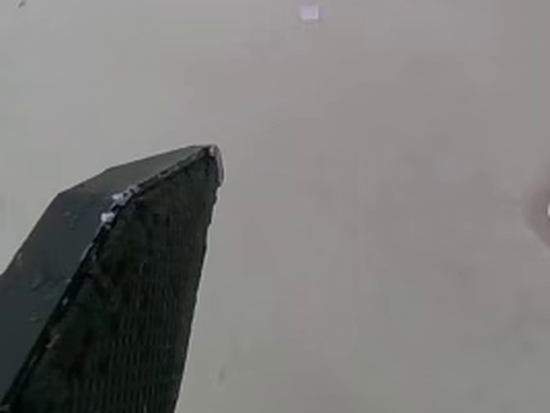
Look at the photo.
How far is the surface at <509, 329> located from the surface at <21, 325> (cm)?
Approx. 11.4 cm.
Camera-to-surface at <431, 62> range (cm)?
Approx. 19.9 cm.
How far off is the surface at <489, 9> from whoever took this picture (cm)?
Approx. 20.9 cm.
